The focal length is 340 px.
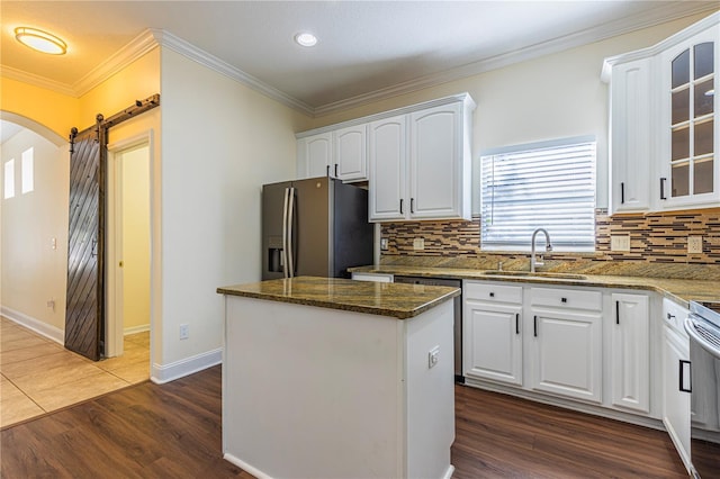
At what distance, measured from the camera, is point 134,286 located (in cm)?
429

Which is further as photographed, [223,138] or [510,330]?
[223,138]

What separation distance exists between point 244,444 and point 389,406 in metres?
0.90

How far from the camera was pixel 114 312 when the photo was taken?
327 centimetres

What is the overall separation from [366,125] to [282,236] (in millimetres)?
1411

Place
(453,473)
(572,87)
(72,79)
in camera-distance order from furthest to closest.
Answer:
(72,79) → (572,87) → (453,473)

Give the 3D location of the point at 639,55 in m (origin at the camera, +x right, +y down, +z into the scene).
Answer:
(1.87, -1.23, 2.25)

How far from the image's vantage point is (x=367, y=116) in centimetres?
361

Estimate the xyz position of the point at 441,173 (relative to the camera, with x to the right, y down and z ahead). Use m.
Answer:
(0.74, -0.59, 3.03)

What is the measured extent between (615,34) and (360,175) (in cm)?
234

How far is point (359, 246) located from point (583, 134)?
2.15 m

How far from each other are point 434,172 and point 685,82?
5.54ft

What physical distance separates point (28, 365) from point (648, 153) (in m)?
5.32

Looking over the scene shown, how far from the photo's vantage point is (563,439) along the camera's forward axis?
1934 mm

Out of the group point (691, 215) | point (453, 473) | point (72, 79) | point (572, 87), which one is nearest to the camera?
point (453, 473)

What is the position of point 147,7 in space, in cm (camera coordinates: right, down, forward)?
(-149, -163, 236)

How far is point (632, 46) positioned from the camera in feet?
8.36

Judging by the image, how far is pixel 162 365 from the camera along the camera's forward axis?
269cm

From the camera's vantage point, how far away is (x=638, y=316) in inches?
80.0

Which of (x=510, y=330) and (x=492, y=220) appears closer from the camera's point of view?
(x=510, y=330)

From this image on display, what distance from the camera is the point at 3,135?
5.00 m

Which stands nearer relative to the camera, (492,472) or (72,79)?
(492,472)

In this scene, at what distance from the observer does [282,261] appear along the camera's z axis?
130 inches
